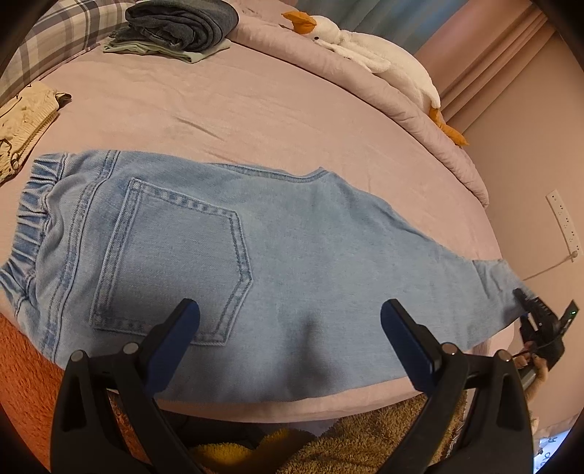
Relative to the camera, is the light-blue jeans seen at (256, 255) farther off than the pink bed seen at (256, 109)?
no
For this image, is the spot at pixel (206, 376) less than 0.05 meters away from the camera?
no
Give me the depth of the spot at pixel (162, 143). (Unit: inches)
about 7.1 inches
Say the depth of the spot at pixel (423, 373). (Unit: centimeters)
about 6.2 centimeters
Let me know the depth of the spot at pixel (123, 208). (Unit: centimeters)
about 11.0 centimeters
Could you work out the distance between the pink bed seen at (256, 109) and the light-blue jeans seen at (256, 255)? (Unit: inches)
about 8.8 inches
